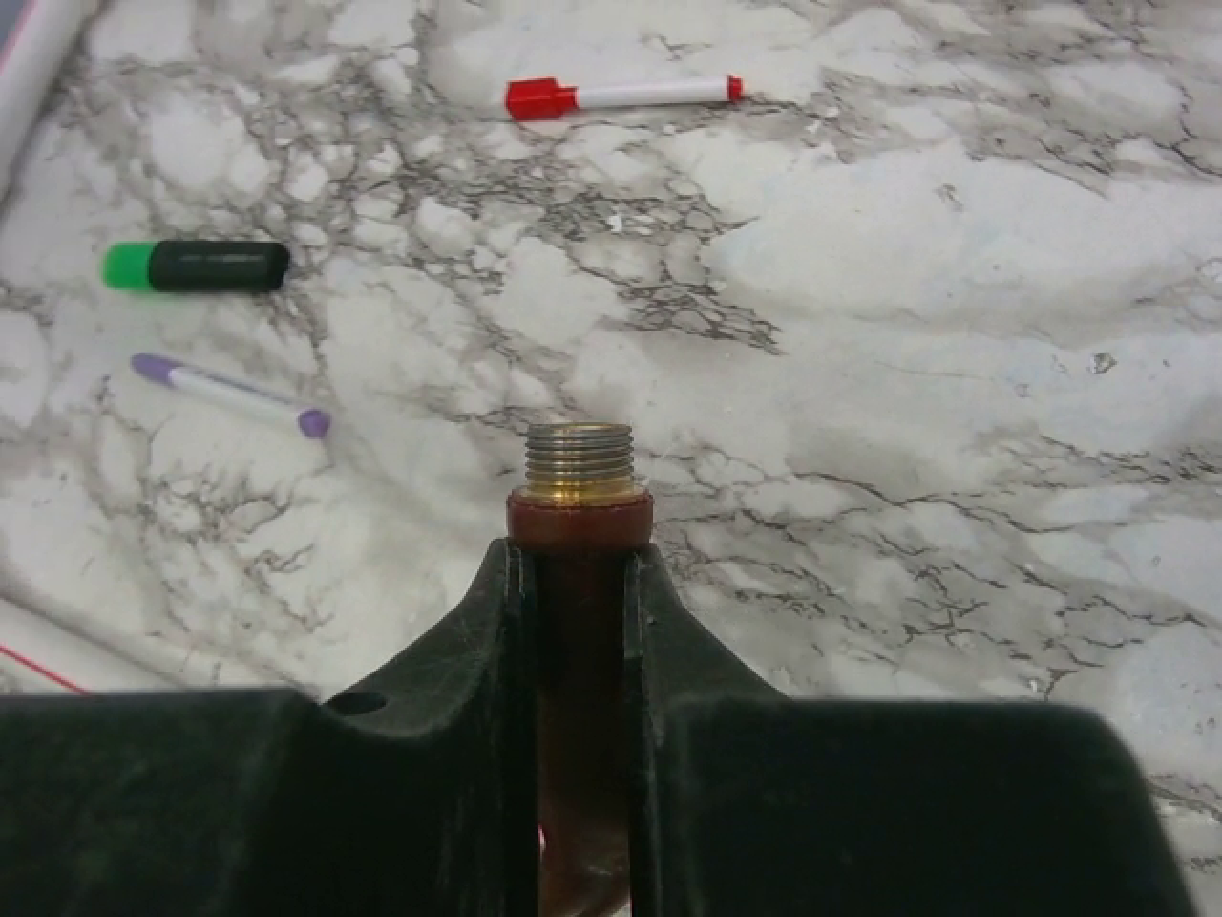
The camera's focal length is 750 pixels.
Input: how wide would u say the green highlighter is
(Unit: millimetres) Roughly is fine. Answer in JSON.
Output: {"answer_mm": 24}
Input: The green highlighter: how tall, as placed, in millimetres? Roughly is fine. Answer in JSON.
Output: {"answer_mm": 17}
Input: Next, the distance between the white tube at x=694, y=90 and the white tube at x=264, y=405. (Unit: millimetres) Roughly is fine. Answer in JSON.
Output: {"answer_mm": 232}
